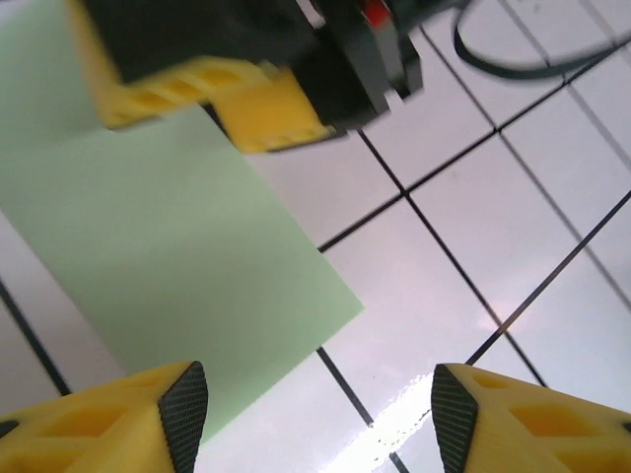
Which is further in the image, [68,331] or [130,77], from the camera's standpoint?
[68,331]

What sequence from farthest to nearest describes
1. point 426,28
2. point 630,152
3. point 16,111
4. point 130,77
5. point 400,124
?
point 630,152, point 426,28, point 400,124, point 16,111, point 130,77

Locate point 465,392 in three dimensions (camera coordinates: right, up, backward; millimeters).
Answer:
(29, -30, -74)

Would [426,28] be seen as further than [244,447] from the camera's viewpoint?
Yes

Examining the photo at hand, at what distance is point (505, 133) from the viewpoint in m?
0.280

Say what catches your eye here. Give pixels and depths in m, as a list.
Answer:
- paper (168, 246): 0.189 m

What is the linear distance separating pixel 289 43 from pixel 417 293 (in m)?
0.162

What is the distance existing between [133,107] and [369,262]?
0.475 ft

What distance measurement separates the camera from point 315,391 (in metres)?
0.190

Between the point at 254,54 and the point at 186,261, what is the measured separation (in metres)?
0.120

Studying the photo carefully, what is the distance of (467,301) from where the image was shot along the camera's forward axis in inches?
9.08

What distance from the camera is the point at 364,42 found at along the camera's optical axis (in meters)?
0.106

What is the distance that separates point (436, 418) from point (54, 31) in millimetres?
250

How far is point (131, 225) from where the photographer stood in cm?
18.7

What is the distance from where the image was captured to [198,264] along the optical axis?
0.191 metres

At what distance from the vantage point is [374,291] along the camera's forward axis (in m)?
0.214

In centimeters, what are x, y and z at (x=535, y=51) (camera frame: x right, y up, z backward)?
(18.3, 15.5, -31.9)

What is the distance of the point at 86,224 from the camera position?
181 mm
